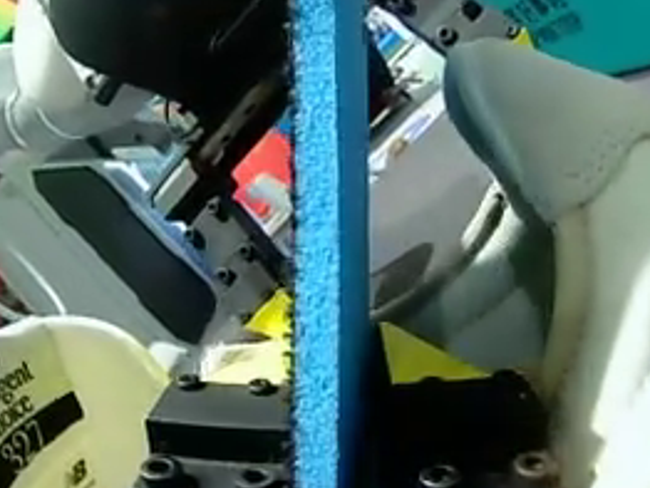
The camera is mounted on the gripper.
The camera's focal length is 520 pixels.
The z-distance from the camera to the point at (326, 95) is 7 cm.
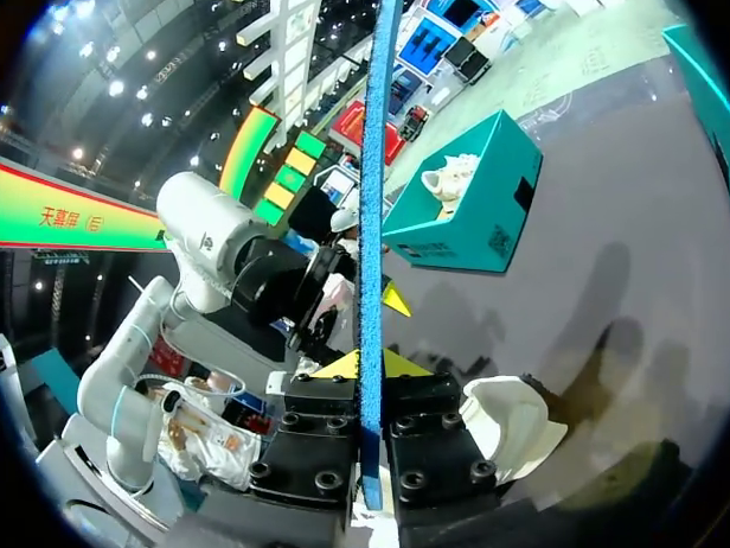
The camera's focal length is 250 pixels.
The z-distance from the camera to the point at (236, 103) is 521 cm.
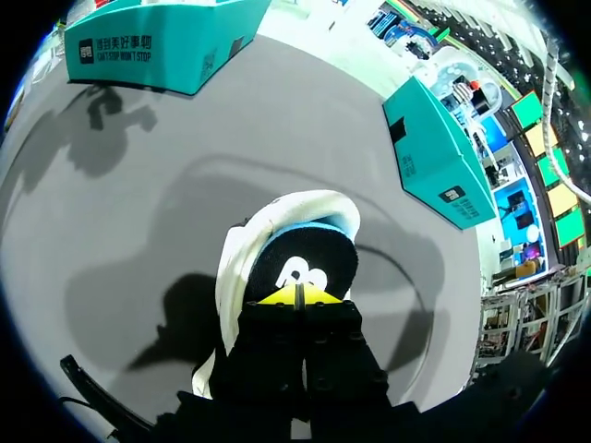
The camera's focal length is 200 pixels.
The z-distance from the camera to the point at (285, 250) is 10 cm.
